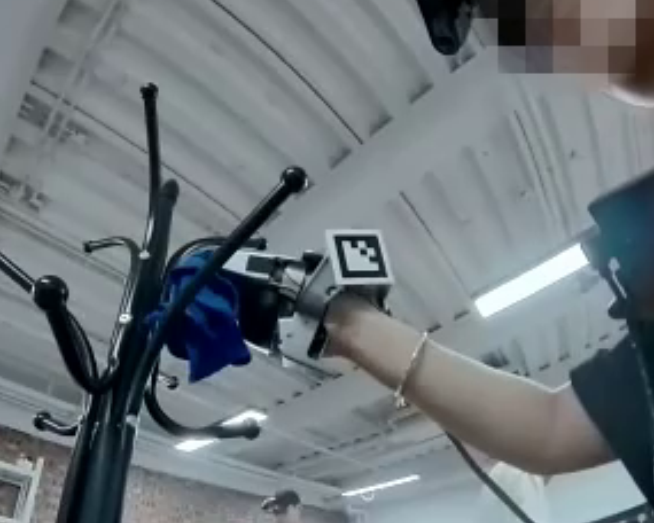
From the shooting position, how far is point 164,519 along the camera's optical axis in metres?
2.812

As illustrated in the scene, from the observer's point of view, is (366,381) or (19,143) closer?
(19,143)

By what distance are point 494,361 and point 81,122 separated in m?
3.769

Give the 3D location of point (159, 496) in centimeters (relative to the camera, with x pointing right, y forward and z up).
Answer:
(-176.1, 295.2, -262.3)

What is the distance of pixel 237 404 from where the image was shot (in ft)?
11.129

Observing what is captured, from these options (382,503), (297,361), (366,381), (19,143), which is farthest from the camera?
(382,503)

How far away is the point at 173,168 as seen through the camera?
169.7 centimetres

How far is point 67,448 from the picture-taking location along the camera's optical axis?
244.0cm

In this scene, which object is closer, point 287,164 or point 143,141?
point 143,141

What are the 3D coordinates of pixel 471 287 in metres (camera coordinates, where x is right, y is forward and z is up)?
(1.065, 2.657, -0.159)

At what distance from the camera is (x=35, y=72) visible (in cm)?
120.5

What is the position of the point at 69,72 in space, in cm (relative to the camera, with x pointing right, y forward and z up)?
(-105.0, 126.7, 94.6)

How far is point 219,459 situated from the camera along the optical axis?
354.3cm

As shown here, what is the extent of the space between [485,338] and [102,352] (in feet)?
10.299

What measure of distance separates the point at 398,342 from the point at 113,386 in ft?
0.897

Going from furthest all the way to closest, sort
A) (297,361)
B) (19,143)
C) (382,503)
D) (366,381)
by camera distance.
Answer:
(382,503)
(366,381)
(19,143)
(297,361)

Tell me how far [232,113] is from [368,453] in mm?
4051

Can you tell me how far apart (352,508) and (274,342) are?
19.005 ft

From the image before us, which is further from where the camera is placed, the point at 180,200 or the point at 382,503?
the point at 382,503

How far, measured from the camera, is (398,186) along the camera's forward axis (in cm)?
171.0

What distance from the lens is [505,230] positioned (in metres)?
2.346

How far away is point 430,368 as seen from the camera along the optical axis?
351 millimetres

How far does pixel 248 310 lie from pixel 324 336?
0.298 feet
